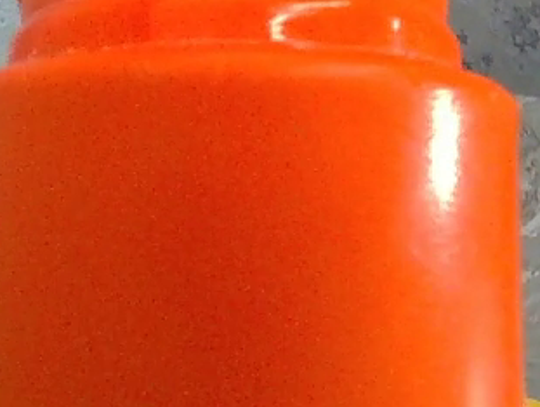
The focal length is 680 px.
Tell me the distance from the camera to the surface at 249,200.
About 4.3 cm
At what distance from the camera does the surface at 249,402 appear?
About 4.4 cm
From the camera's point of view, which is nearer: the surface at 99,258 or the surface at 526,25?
The surface at 99,258
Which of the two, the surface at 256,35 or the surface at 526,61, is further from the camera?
The surface at 526,61
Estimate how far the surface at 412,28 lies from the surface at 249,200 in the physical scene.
About 2.3 cm
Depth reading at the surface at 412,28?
About 5.6 cm
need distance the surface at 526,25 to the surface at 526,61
About 3.7 cm
